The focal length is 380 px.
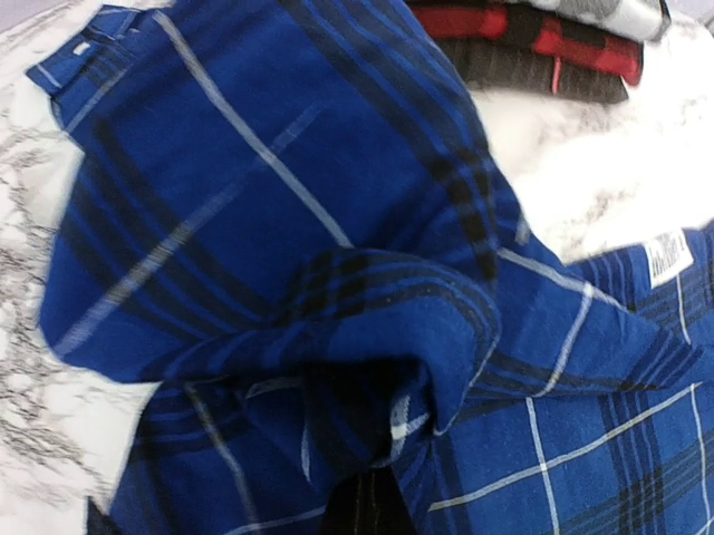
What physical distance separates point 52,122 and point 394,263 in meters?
0.266

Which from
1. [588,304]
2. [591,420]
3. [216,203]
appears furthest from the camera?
[591,420]

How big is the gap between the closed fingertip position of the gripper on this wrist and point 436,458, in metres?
0.075

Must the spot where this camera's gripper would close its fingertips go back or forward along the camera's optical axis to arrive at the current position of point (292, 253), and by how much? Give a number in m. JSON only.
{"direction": "forward", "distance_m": 0.035}

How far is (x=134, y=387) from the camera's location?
155 millimetres

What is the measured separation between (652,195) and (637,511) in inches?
8.19

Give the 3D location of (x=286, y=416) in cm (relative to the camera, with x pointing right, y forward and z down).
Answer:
(-2.8, 12.7, 5.1)

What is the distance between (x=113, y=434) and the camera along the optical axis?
0.148 m

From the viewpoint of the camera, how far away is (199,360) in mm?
129

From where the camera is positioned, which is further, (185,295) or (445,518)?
(445,518)

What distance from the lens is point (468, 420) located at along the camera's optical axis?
16.0 centimetres

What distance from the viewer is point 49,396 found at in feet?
0.485

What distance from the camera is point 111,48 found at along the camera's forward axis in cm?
19.2

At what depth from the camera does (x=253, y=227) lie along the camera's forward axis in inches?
4.89

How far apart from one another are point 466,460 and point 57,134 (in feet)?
1.046

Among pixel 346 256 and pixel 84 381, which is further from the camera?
pixel 84 381

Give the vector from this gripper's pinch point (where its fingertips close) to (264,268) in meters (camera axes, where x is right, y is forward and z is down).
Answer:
(-0.035, 0.035, -0.055)

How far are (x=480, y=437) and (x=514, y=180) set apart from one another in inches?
5.52

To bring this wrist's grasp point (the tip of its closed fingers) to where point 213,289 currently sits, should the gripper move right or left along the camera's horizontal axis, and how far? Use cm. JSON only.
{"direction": "left", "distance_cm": 5.4}

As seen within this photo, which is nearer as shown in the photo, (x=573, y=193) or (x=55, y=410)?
(x=55, y=410)

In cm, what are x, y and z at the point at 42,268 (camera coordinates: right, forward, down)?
(-18.8, 16.5, -0.4)

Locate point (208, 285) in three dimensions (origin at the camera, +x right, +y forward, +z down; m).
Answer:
(-0.055, 0.125, 0.004)

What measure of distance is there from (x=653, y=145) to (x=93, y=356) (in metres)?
0.377

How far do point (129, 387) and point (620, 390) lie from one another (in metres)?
0.255

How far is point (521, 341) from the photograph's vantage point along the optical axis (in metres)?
0.139

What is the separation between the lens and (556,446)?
15.8 centimetres

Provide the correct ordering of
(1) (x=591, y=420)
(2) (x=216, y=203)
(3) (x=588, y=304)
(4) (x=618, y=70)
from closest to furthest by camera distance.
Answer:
(2) (x=216, y=203)
(3) (x=588, y=304)
(1) (x=591, y=420)
(4) (x=618, y=70)
